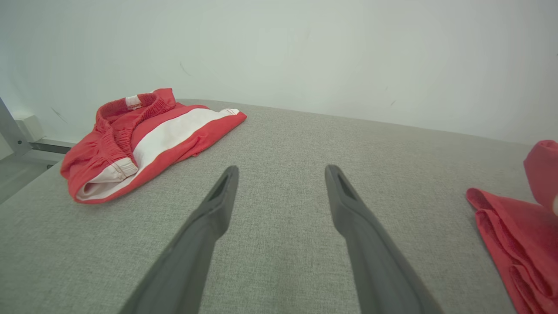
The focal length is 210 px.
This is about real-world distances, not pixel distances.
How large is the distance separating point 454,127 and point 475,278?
1.901ft

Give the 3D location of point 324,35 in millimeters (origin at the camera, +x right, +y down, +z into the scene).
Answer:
(106, -310, 495)

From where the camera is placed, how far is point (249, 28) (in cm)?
49.6

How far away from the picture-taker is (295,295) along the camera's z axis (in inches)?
6.13

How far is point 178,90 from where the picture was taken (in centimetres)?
58.3

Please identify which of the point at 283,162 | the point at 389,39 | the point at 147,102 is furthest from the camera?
the point at 389,39

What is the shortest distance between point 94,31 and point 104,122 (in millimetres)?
468

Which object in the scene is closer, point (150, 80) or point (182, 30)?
point (182, 30)

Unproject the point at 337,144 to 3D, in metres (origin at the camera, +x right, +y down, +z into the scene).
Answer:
(0.086, -0.031, 0.318)

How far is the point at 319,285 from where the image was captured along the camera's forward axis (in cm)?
16.2

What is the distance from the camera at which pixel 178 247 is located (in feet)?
0.212

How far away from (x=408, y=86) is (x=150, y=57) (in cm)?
68.7

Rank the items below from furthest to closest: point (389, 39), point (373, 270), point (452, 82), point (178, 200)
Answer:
1. point (452, 82)
2. point (389, 39)
3. point (178, 200)
4. point (373, 270)

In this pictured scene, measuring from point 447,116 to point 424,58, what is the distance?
18.7cm

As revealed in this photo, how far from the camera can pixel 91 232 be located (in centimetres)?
17.7

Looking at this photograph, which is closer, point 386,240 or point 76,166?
point 386,240

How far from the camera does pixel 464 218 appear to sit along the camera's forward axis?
22.2cm

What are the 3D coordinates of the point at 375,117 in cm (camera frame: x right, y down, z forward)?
(27.1, -13.7, 59.5)

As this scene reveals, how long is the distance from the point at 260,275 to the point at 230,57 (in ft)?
1.740

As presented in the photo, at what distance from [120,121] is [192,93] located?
328 mm

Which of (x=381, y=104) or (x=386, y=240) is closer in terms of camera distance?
(x=386, y=240)

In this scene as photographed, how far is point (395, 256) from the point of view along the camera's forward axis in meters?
0.061

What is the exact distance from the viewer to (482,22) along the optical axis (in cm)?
45.7
